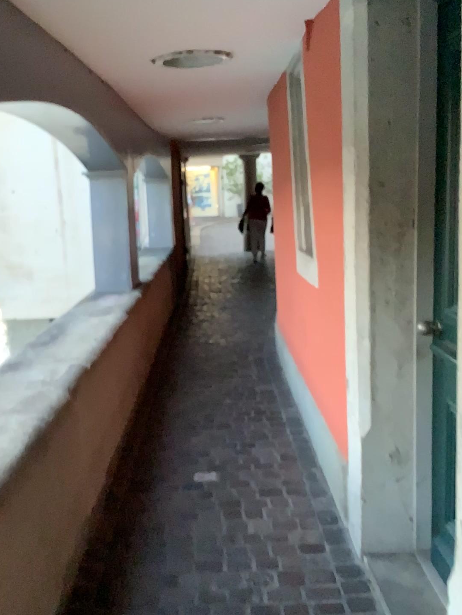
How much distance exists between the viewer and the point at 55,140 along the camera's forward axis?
3820mm

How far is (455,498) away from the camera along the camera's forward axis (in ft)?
4.63

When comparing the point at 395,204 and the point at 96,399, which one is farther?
the point at 96,399

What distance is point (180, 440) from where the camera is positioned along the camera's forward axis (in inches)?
143

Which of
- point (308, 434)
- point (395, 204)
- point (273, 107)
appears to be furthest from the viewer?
point (273, 107)

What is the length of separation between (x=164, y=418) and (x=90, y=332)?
774 mm

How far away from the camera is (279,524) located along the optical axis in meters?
2.72

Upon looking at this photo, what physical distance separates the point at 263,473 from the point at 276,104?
2.59 m

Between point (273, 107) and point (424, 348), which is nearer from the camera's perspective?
point (424, 348)

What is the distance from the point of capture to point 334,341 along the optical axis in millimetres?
2893

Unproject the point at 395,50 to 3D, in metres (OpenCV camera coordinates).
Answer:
(0.51, -0.81, 2.16)

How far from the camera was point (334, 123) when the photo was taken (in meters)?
2.60

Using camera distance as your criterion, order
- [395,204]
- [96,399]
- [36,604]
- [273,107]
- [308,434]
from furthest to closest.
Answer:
[273,107] → [308,434] → [96,399] → [395,204] → [36,604]

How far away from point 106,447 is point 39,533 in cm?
102

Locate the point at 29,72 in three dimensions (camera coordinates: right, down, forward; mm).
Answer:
(-703, -821, 2376)

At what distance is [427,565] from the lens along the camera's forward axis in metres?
2.35

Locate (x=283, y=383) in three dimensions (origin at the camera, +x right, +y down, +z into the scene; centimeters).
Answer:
(34, 50, 450)

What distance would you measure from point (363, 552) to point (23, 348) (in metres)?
1.74

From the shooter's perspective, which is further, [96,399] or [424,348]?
[96,399]

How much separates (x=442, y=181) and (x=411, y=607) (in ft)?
4.44

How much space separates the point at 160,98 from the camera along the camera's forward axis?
479 centimetres

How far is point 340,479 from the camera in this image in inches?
114

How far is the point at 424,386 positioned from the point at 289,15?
4.91 feet
